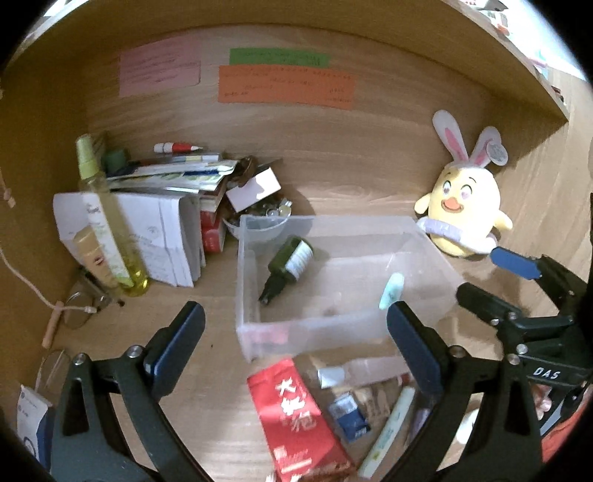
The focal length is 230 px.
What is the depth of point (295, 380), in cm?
18.2
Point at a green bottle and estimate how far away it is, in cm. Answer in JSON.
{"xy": [287, 261], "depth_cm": 27.2}
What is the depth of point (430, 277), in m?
0.282
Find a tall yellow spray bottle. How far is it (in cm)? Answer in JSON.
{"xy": [108, 223], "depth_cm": 18.8}
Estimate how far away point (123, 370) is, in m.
0.050
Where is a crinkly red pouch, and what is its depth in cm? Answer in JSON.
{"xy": [297, 415], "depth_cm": 15.4}
